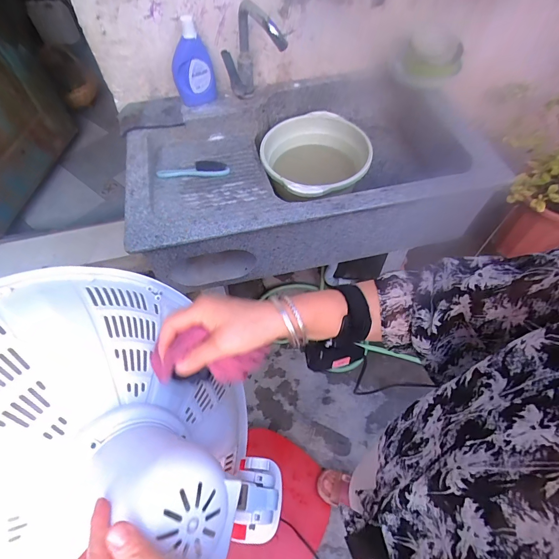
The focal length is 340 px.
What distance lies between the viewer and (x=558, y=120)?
3.376 ft

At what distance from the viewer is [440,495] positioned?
0.261 metres

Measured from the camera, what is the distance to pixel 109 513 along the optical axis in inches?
10.36

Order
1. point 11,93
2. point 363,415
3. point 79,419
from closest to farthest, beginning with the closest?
point 79,419, point 363,415, point 11,93

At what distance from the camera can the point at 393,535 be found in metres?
0.303

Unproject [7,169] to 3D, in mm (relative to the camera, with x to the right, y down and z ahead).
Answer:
(-1183, -479, 1496)

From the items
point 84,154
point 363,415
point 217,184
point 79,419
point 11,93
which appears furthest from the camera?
point 84,154

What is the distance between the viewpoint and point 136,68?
0.910 m

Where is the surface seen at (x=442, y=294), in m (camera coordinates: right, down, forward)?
(0.177, 0.016, 0.373)

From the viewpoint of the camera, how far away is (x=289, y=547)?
1.028m

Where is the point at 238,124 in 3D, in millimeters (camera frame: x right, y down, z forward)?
(-117, -443, 979)

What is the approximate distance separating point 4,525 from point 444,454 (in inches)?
15.05

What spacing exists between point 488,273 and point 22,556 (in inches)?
19.32

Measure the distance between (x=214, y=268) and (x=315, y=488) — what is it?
789 mm

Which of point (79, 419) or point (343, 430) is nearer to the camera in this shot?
point (79, 419)

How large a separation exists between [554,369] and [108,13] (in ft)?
3.524

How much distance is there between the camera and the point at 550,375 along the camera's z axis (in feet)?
0.786

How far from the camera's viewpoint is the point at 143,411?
0.376 metres

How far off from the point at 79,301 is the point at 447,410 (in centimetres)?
41.8

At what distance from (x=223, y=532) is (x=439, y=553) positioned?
6.94 inches

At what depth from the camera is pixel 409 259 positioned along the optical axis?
136.8 cm

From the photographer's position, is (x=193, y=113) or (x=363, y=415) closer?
(x=193, y=113)
